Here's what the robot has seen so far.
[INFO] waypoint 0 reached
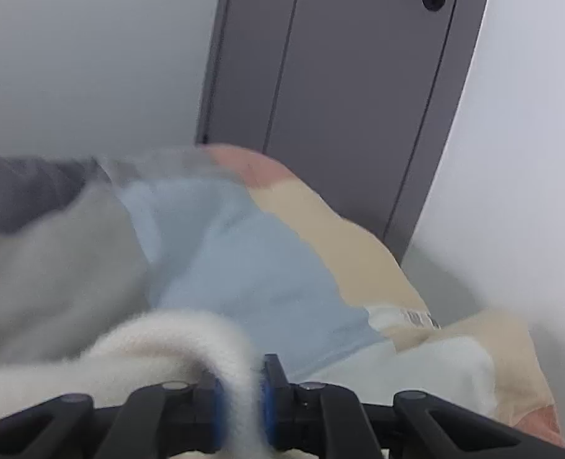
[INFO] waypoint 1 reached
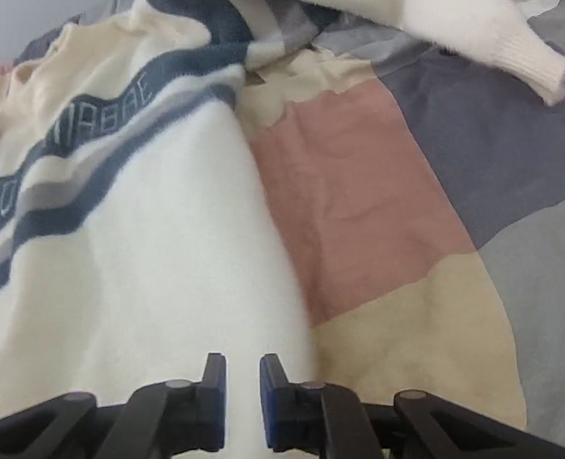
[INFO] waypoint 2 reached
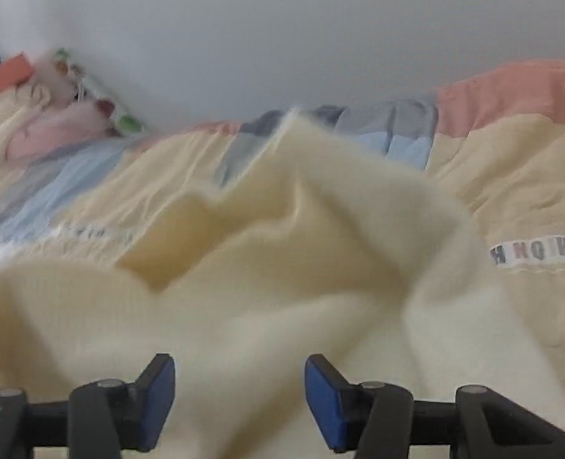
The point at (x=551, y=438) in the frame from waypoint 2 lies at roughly 6.9 centimetres from the camera.
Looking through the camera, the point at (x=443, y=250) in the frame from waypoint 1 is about 26.0 centimetres away.
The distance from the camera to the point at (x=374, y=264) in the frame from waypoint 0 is 41.5 centimetres.
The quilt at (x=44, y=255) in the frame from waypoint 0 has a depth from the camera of 32.0 centimetres.
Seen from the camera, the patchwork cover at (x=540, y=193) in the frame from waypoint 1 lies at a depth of 25.1 centimetres.
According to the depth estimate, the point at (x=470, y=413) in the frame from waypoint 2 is 8.1 centimetres from the camera.
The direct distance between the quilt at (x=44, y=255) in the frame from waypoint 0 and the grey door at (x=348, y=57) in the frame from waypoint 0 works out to 90.2 centimetres.
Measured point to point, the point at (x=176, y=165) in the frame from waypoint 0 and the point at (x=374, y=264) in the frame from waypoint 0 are 23.5 centimetres apart.
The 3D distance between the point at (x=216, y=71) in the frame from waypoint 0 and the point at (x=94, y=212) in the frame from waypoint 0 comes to 131.2 centimetres.
